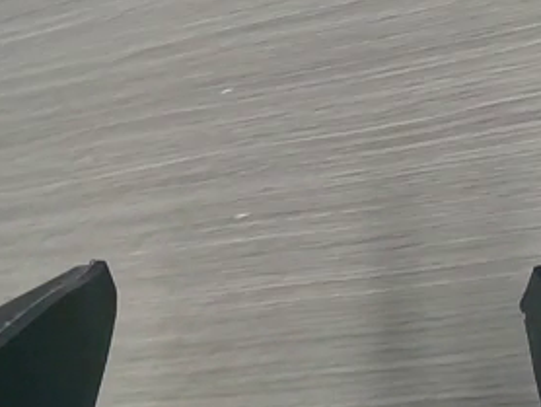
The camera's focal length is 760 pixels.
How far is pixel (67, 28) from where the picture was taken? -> 422 millimeters
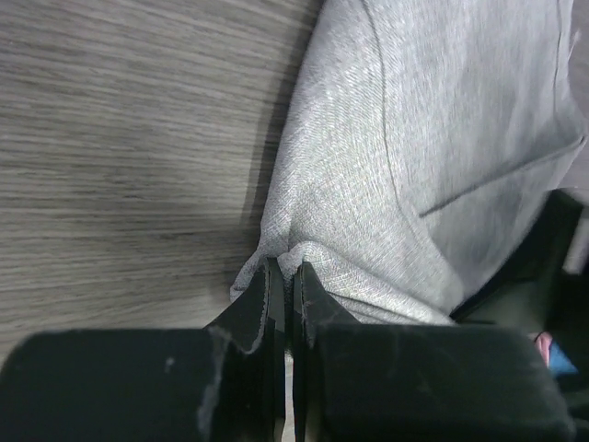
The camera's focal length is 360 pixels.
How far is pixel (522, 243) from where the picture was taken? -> 217 millimeters
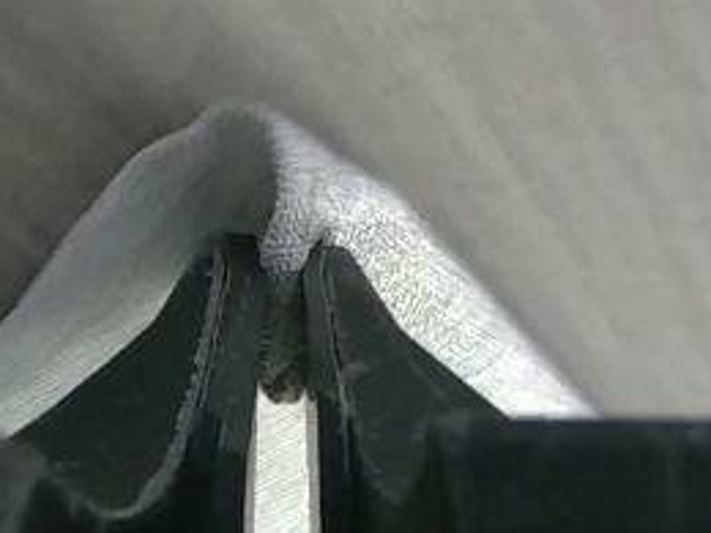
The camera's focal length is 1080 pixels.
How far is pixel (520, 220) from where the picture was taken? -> 207 millimeters
